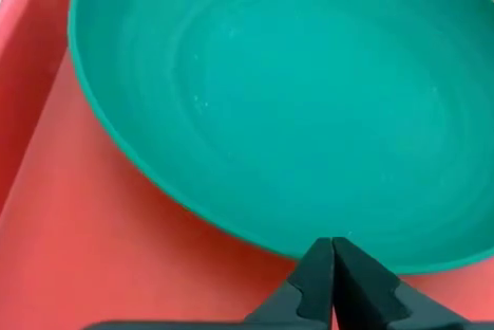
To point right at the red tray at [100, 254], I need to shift 8.6 centimetres to the left and 1.3 centimetres down.
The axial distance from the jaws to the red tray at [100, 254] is 1.8 centimetres.
